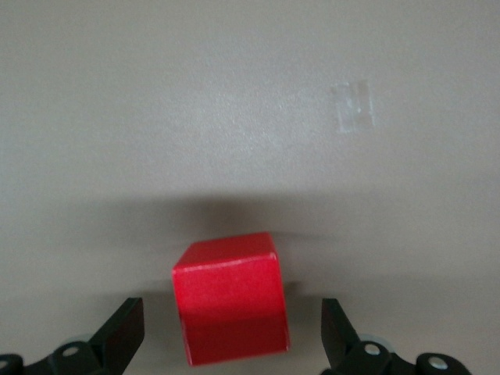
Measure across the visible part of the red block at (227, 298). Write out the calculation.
Physical size ≈ 4.9 cm
Edges: (177, 306), (282, 290)
Apparent size = √((282 - 177)² + (306 - 290)²) = 106 px
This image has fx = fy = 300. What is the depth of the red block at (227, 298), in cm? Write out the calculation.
Distance = focal length × physical size / apparent size = 300 × 4.9 / 106 = 13.9 cm
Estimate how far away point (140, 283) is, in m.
0.19
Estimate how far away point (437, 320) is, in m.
0.19
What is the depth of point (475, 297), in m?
0.19
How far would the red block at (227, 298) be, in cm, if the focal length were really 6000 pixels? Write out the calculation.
Distance = focal length × physical size / apparent size = 6000 × 4.9 / 106 = 277.4 cm
